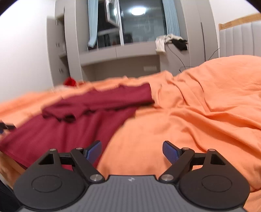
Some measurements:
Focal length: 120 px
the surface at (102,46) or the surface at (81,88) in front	The surface at (81,88)
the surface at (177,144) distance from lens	19 cm
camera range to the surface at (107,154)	18 cm
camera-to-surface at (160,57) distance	165 cm
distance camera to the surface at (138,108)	36 cm
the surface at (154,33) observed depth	215 cm
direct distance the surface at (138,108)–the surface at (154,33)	252 cm
